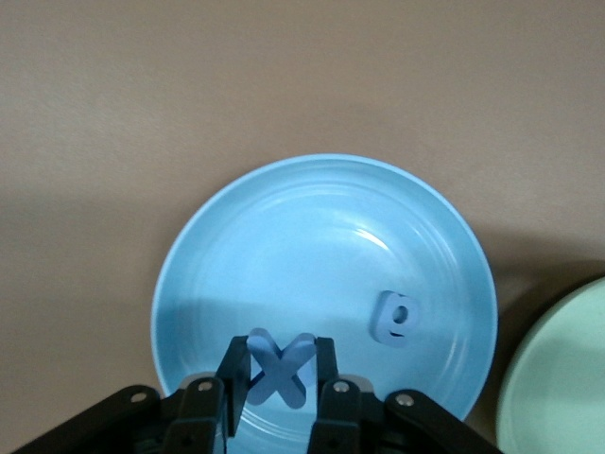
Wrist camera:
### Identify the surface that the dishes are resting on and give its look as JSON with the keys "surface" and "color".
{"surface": "plain, smooth flat surface", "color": "beige-brown"}

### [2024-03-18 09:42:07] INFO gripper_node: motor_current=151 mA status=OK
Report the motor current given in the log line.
The motor current is 151 mA.

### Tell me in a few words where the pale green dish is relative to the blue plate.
Next to it, on the right.

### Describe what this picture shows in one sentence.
A black two-fingered gripper holds a blue X-shaped piece over a light blue plate that has another small blue letter-like piece on it, with part of a pale green dish at the right edge.

### Estimate the distance that separates the point at [7, 167] and the blue plate seen at [312, 228]. In cm, please.
18.3 cm

### Could you tell me how far apart the point at [422, 92] and the point at [270, 37] really are, in cm?
9.7 cm

### Say the depth of the point at [403, 356]. In cm, please.
22.8 cm

